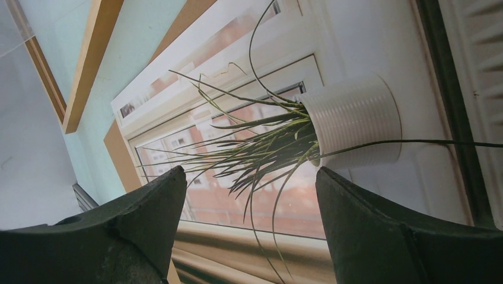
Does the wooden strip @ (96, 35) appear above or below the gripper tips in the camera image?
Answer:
Above
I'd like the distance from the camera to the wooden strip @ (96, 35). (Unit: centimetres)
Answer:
About 28.5 centimetres
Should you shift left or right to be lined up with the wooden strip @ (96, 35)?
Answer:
Left
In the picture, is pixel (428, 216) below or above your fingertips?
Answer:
Below
